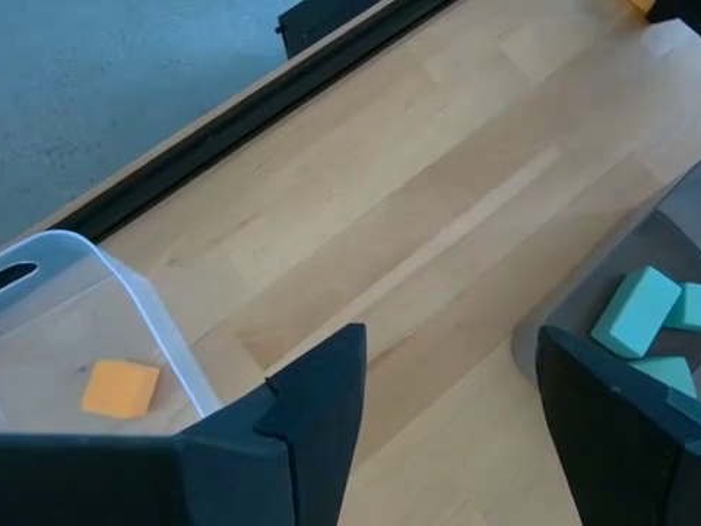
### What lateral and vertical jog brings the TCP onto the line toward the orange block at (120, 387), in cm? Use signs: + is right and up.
-19.7, -12.1

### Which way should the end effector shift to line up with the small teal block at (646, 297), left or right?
right

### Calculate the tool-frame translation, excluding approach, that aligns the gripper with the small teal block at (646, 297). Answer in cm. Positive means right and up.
16.3, -8.2

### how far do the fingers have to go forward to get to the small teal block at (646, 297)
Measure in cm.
22.0

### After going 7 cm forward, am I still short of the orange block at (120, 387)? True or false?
True

